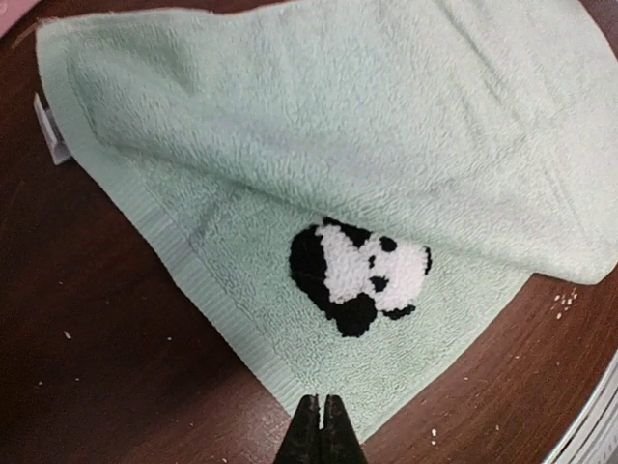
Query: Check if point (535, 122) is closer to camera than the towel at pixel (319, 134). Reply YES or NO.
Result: NO
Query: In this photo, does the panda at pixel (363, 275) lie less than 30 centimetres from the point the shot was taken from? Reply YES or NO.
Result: YES
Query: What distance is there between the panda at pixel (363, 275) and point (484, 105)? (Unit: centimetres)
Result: 13 centimetres
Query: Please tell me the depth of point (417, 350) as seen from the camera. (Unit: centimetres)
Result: 15 centimetres
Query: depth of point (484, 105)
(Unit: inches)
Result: 7 inches
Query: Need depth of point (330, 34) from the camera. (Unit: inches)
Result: 6 inches
